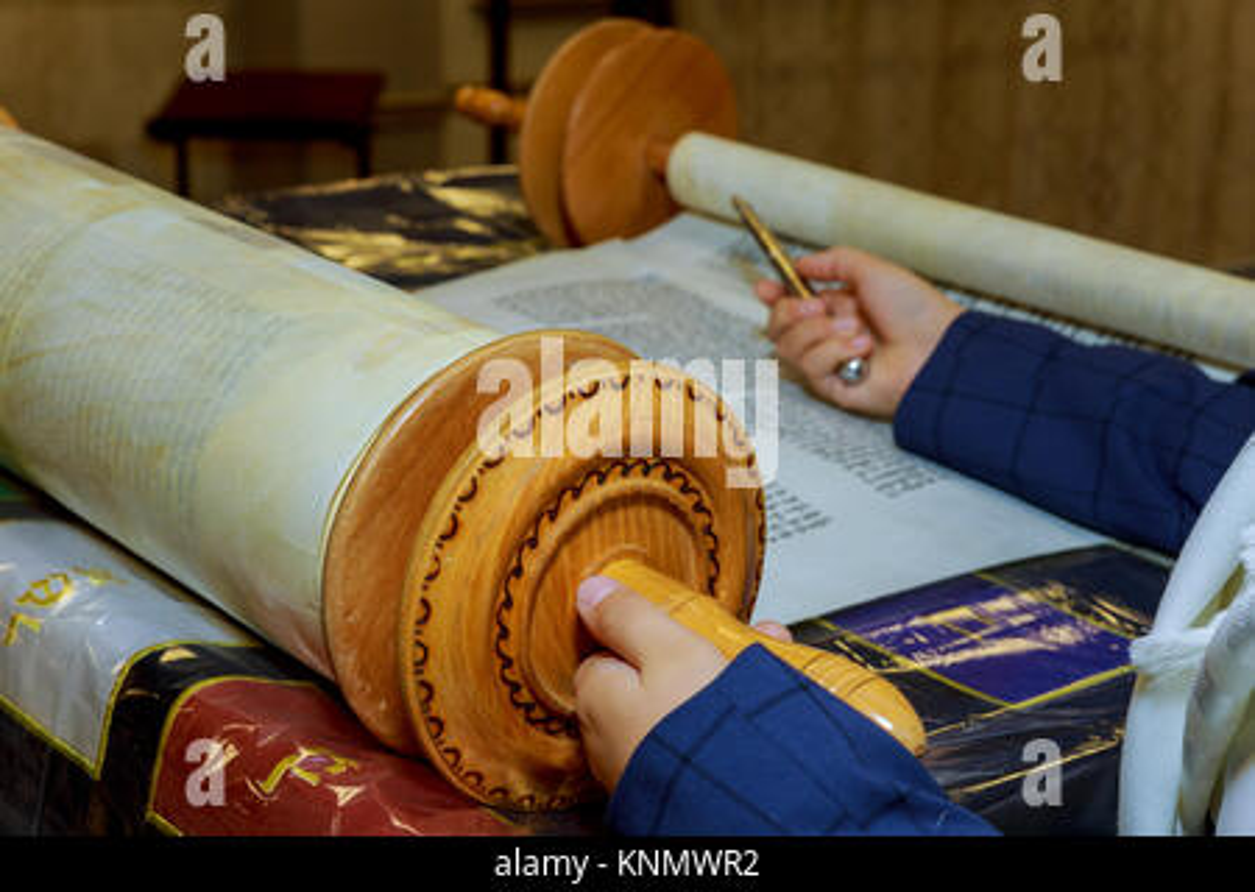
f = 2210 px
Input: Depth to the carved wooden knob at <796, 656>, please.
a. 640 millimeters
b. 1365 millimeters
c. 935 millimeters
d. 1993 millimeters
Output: c
